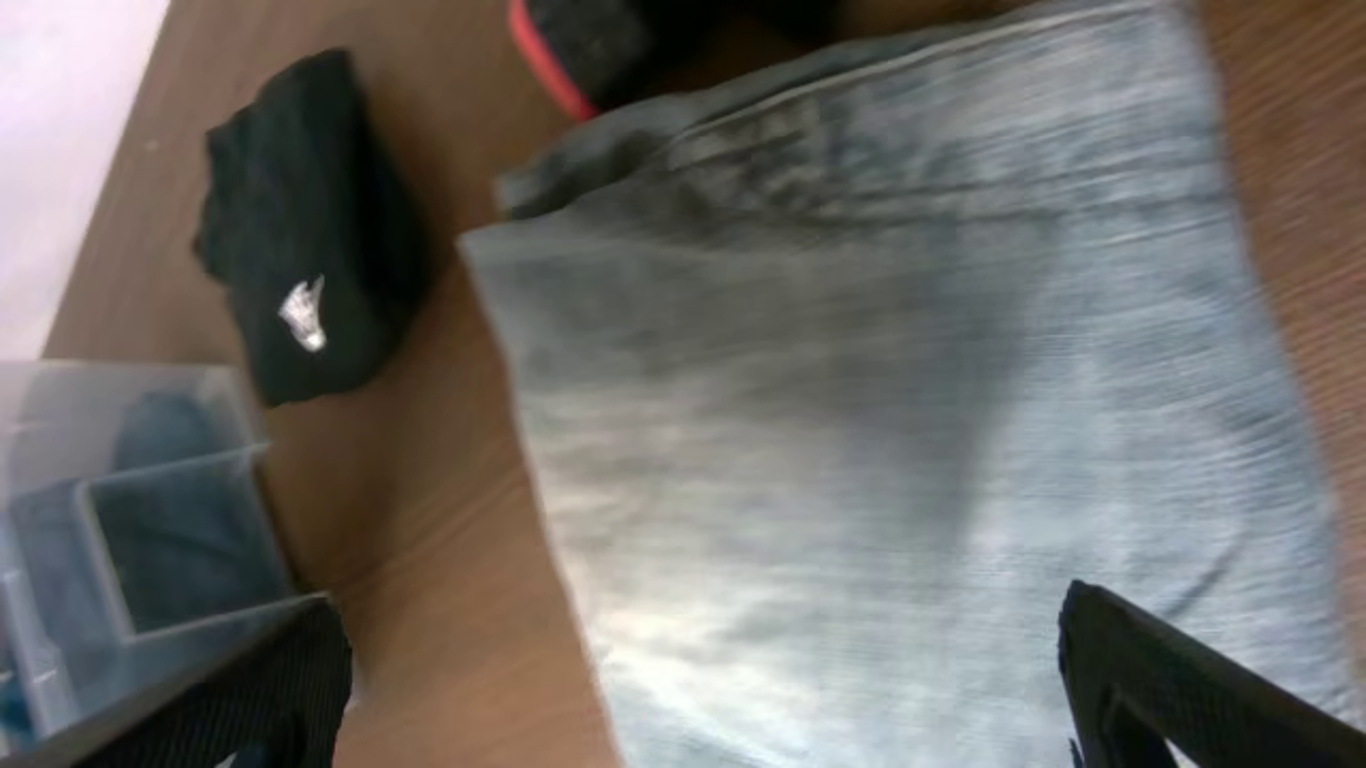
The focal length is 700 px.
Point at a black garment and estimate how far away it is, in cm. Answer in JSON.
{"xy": [310, 227], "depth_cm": 32.6}
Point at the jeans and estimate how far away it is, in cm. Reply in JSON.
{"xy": [903, 382], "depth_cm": 16.7}
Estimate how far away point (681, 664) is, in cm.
21.7
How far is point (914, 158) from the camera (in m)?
0.14
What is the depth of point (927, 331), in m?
0.16
